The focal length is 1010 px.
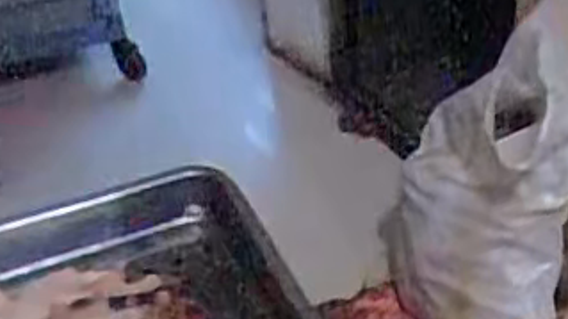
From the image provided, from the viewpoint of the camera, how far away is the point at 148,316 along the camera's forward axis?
2.496 ft

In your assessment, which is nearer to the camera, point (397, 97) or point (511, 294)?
point (511, 294)

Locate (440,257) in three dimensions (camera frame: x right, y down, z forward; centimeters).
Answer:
(25.9, 16.2, 165.9)

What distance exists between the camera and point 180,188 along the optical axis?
0.876 meters

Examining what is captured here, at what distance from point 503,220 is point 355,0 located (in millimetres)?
449

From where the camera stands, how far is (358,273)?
8.609 ft

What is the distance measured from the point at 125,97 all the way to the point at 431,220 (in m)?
1.030

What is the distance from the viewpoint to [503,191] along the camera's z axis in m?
1.530

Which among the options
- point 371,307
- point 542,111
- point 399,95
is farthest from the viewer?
point 399,95

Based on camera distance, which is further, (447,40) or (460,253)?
(447,40)

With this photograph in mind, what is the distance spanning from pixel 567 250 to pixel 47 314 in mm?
1202

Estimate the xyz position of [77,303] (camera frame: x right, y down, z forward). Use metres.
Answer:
(-0.159, 0.111, 0.774)

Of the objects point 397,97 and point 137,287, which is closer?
point 137,287

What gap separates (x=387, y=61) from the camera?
1.998 metres

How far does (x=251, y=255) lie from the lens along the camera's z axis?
0.802 m

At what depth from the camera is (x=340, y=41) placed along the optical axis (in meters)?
1.858

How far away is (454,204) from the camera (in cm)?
162.7

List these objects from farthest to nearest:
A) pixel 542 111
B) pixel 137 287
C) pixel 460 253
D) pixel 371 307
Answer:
1. pixel 371 307
2. pixel 460 253
3. pixel 542 111
4. pixel 137 287

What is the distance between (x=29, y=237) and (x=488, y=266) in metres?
0.942

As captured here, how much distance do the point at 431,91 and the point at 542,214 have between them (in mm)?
646

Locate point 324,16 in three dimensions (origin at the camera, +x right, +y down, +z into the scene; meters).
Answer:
(0.092, -0.320, 2.286)

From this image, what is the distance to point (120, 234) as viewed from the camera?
866 millimetres

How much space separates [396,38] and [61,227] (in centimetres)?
121.8
